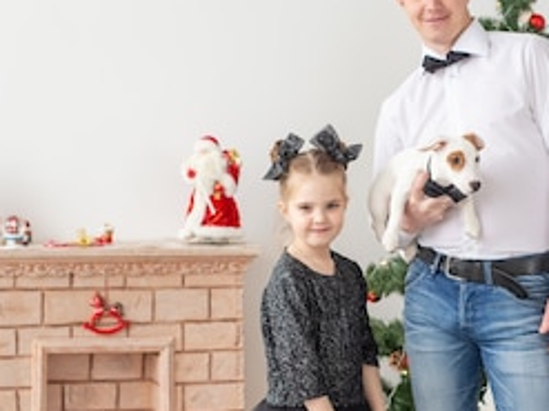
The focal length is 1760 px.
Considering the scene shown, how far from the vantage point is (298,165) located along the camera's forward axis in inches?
141

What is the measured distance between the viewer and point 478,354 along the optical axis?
357cm

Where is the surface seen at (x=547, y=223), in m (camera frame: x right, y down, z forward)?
(0.55, 0.04, 3.50)

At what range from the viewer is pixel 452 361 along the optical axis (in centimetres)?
355

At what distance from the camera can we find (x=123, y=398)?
4.72 m

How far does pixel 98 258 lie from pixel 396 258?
763 mm

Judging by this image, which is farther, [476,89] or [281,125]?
[281,125]

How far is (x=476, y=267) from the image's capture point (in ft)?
11.3

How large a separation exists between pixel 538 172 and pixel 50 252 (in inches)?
58.4

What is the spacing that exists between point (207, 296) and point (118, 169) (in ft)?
1.42

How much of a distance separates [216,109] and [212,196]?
319 millimetres

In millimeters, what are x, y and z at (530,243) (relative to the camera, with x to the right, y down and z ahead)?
(505, 74, 3459)

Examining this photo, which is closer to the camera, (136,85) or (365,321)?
(365,321)

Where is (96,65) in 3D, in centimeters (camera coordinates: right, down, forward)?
(-47, -37, 474)

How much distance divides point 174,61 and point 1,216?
629mm

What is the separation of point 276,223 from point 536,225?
4.88 ft

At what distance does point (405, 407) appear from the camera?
424 centimetres

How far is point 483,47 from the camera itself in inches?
139

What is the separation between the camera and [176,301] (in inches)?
182

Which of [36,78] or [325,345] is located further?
[36,78]

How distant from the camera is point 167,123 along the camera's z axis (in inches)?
189
